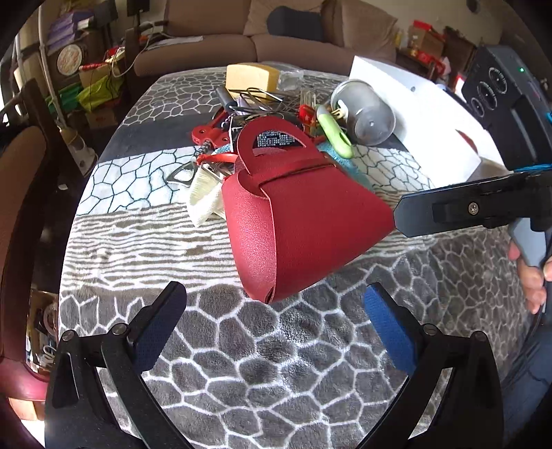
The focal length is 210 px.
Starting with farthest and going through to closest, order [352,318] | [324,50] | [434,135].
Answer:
[324,50]
[434,135]
[352,318]

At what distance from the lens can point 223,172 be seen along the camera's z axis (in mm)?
184

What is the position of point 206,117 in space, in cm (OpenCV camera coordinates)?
(-10.7, -16.5, 29.4)

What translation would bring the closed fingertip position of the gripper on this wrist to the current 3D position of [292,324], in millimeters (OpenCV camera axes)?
(14, 43, 19)

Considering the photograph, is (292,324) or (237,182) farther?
(292,324)

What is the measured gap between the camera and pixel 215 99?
13.10 inches

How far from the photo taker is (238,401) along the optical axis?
111 millimetres

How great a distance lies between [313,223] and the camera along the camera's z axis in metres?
0.118

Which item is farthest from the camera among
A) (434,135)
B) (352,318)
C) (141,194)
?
(434,135)

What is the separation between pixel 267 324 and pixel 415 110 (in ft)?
1.295

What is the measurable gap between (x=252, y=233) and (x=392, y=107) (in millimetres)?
403

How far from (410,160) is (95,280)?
464 mm

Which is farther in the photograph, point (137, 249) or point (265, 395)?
point (137, 249)

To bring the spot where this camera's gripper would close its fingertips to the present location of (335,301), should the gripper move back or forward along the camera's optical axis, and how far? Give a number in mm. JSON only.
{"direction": "forward", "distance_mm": 34}

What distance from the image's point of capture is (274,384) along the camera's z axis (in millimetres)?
122

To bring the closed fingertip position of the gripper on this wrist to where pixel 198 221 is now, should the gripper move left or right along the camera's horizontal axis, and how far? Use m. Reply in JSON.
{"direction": "left", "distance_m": 0.062}

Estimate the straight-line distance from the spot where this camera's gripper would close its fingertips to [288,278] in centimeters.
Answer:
2.3

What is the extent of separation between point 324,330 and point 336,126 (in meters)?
0.203

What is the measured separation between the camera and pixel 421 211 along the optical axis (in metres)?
0.083

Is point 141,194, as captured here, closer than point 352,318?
No

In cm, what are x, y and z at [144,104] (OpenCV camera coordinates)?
(-25.8, -23.5, 31.6)

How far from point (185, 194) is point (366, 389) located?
25.0cm

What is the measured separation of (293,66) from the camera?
325mm

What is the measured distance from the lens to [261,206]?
0.120 m

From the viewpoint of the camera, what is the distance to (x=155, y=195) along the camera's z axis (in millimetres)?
200

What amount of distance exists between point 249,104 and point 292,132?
123 mm

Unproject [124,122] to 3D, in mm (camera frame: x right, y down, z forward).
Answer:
(-270, -180, 279)
